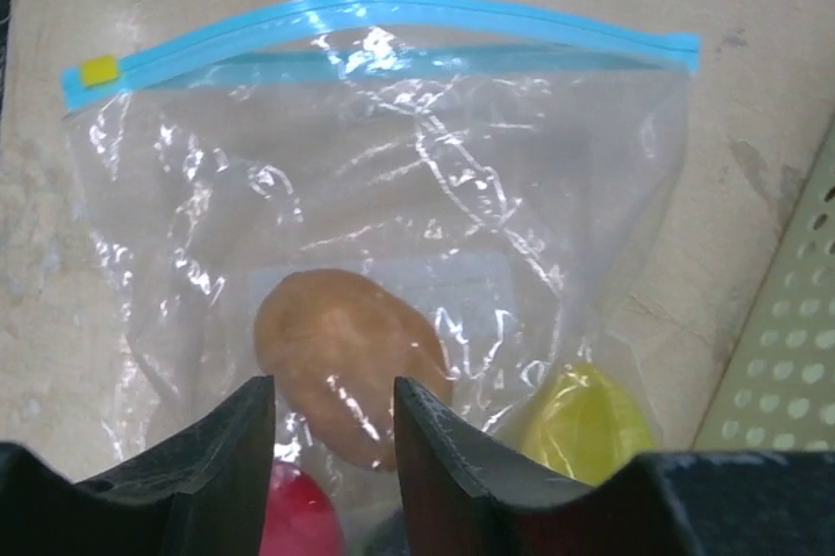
On the horizontal axis of the image, the gripper is positioned relative to the bag located at (412, 140) on the left.
In the image, the pale green basket located at (812, 386) is, relative to the red fruit located at (312, 529), on the right.
The correct sideways move for the gripper to line up with the smooth teal-blue zip strip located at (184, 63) is to the left.
